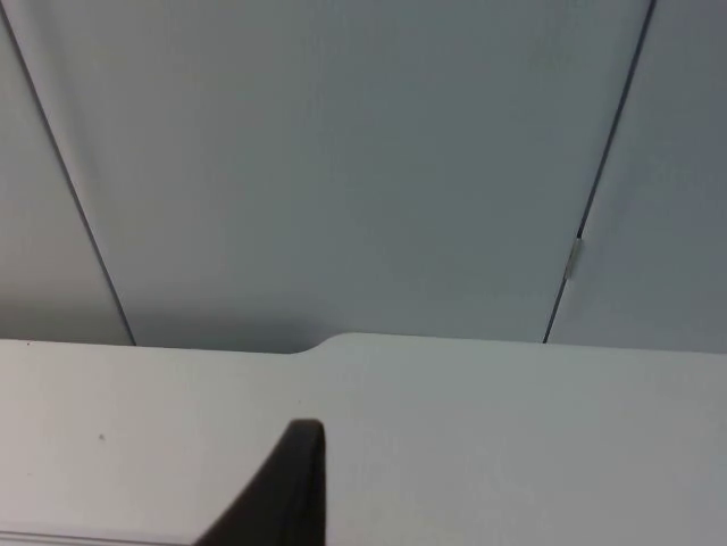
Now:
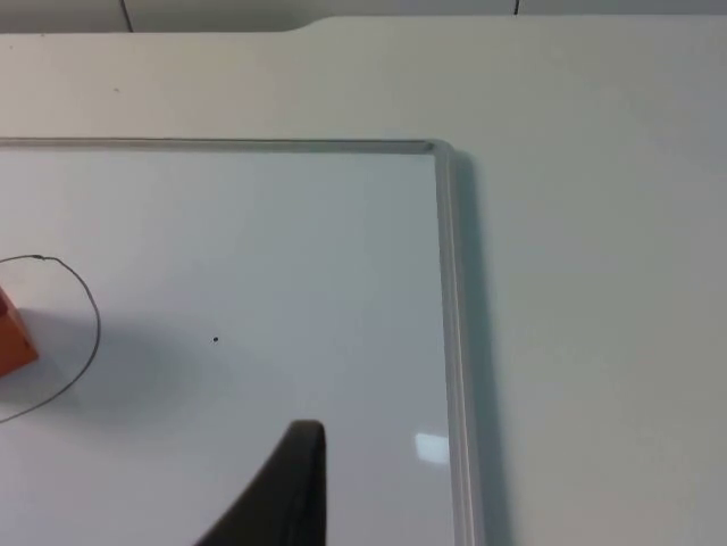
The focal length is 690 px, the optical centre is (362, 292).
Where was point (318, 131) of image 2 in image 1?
hidden
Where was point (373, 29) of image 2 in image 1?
[389, 355]
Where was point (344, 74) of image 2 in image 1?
[355, 427]
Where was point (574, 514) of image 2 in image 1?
out of view
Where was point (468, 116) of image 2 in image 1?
[492, 510]
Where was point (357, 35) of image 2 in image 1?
[371, 365]
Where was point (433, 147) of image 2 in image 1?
out of view
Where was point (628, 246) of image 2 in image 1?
out of view
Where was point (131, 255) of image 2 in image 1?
out of view
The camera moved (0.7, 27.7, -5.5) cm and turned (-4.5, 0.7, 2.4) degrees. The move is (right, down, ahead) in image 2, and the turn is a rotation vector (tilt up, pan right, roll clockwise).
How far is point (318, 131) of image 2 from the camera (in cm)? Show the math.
Same point in image 1: hidden, so can't triangulate
Depth by eye ≈ 60.1 cm
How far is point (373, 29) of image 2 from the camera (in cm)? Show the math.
Same point in image 1: (389, 355)
Lens distortion: small
Without the rotation = (389, 355) rotated by (4.5, -0.7, -2.4) degrees = (382, 300)
Shift in y = 300 − 29 = 271 px
Pixels from centre = 300 − 292 = 8 px
Depth = (focal length × move down − pixels from centre × move ahead) / shift = (690 × 27.7 − 8 × (-5.5)) / 271 = (19113 − (-44)) / 271 = 19157 / 271 = 70.7 cm
